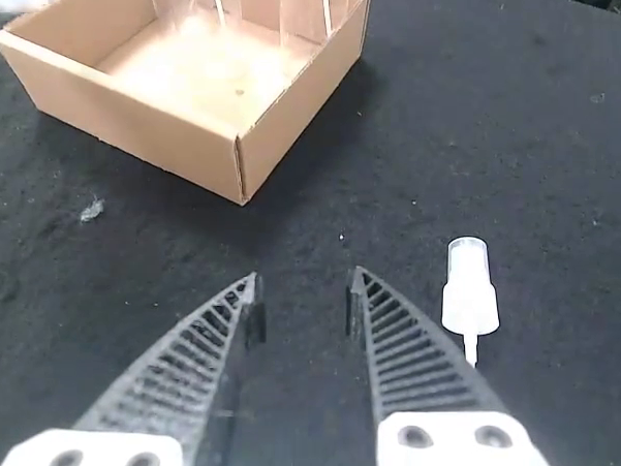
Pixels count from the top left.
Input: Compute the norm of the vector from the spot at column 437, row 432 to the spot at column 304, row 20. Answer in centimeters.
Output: 27.9 cm.
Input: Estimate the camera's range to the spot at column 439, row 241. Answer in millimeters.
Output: 240 mm.
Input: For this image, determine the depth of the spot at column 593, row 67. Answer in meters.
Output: 0.318 m.
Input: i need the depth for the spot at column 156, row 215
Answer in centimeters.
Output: 24.4 cm.
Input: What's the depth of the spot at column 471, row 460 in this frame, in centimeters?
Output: 7.5 cm.
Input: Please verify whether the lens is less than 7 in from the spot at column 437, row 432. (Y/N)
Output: Y.
